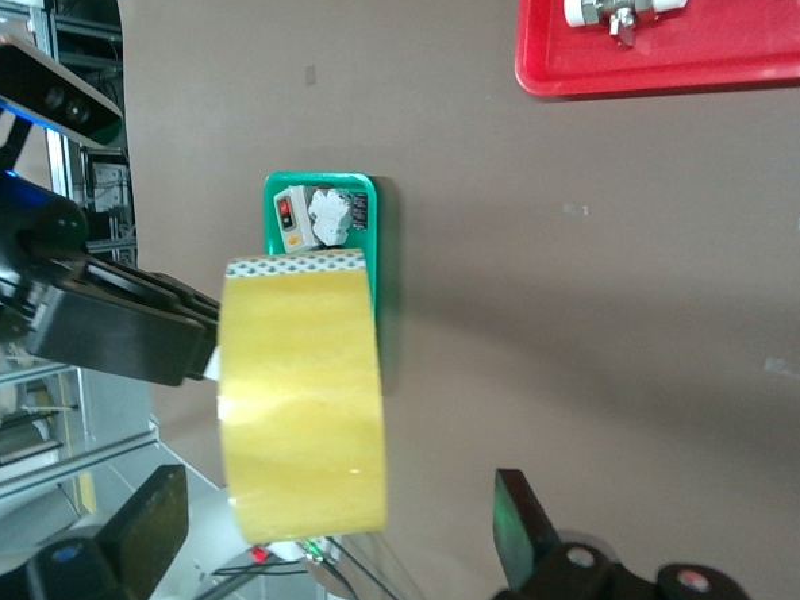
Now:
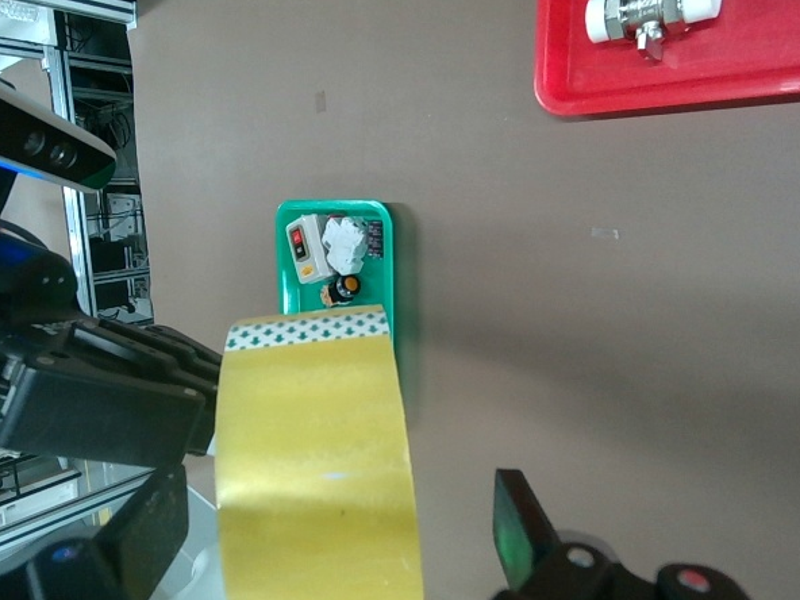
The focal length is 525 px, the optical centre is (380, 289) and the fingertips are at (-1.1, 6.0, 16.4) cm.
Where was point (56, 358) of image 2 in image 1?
[77, 284]
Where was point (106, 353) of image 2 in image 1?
[117, 287]
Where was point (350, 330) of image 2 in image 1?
[332, 264]
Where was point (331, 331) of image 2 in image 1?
[316, 265]
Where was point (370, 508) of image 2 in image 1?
[343, 404]
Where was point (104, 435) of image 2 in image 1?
[119, 352]
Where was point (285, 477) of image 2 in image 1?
[276, 375]
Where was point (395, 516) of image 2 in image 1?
[364, 410]
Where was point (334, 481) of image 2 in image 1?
[316, 378]
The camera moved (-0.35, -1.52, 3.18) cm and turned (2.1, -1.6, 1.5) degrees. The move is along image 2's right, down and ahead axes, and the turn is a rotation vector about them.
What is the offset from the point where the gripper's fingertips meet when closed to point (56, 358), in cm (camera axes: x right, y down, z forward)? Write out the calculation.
In image 1: (77, 284)
Lens distortion: small
Corrected for the turn = (77, 284) rotated by (-2.1, 1.6, -1.5) degrees = (96, 311)
Parallax in y = 311 - 358 = -47 px
Pixels from centre = 311 - 289 = 22 px
Depth = (focal length * move down - pixels from centre * move ahead) / parallax = (525 * (-1.52) - 22 * 3.18) / (-47) = (-798 - 69.96) / (-47) = -867.96 / (-47) = 18.5 cm
Right of the camera ~ -11.6 cm
Down from the camera ~ 2.5 cm
Offset = (right, down, depth) - fingertips = (-11.6, 2.5, 18.5) - (-1.1, 6.0, 16.4) = (-10.5, -3.5, 2.1) cm
Between the fingers? no
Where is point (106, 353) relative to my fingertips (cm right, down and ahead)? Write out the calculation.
In image 1: (117, 287)
Lens distortion: small
Corrected for the turn = (117, 287) rotated by (-2.1, 1.6, -1.5) degrees = (135, 313)
Parallax in y = 313 - 353 = -40 px
Pixels from centre = 313 - 289 = 24 px
Depth = (focal length * move down - pixels from centre * move ahead) / parallax = (525 * (-1.52) - 24 * 3.18) / (-40) = (-798 - 76.32) / (-40) = -874.32 / (-40) = 21.9 cm
Right of the camera ~ -11.6 cm
Down from the camera ~ 2.7 cm
Offset = (right, down, depth) - fingertips = (-11.6, 2.7, 21.9) - (-1.1, 6.0, 16.4) = (-10.5, -3.3, 5.5) cm
Between the fingers? no
